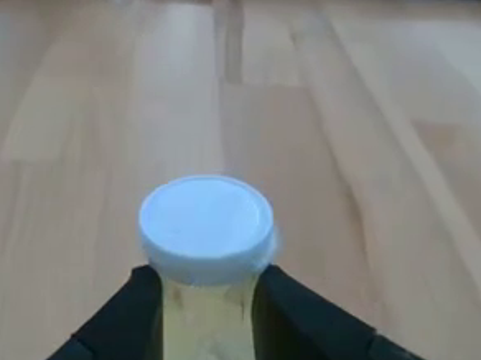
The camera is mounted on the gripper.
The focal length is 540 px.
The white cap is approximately 26 millimeters in width.
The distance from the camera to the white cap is 107 millimeters.
